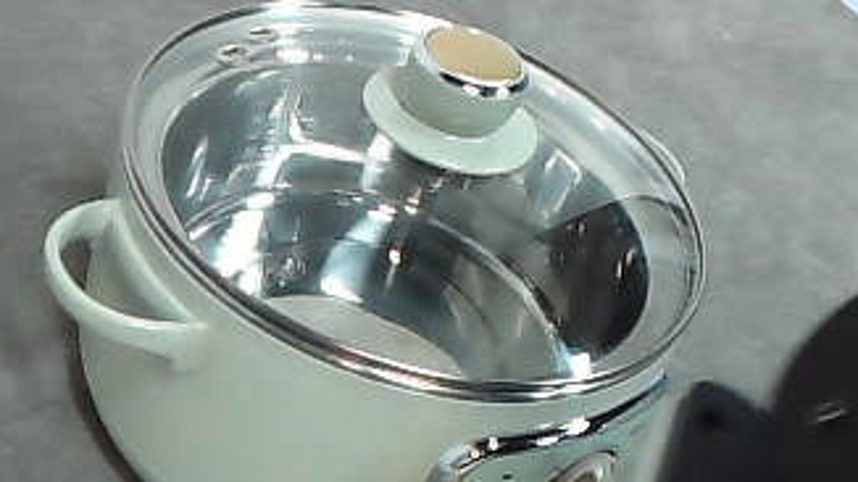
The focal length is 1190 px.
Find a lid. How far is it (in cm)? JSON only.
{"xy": [488, 251], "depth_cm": 57.2}
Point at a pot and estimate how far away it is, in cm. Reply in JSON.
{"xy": [382, 304], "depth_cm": 58.9}
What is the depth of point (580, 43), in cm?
89.4
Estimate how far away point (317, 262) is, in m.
0.58
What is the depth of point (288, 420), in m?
0.41
